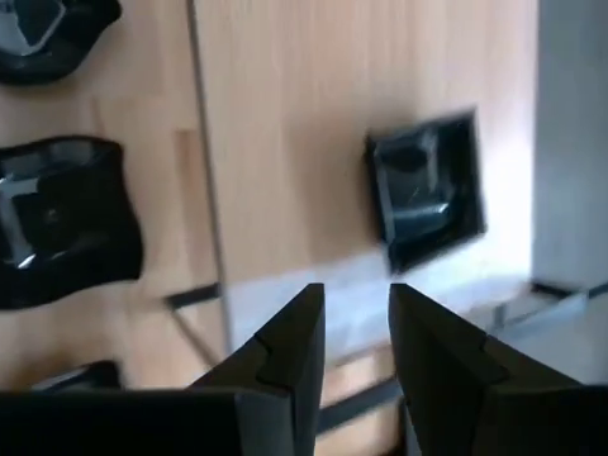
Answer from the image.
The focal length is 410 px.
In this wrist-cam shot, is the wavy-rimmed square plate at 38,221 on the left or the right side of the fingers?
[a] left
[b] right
a
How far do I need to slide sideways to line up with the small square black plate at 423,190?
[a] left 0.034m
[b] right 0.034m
b
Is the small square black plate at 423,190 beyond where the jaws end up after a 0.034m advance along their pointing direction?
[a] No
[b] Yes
b
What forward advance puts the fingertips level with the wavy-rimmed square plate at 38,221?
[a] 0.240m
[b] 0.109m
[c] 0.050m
b
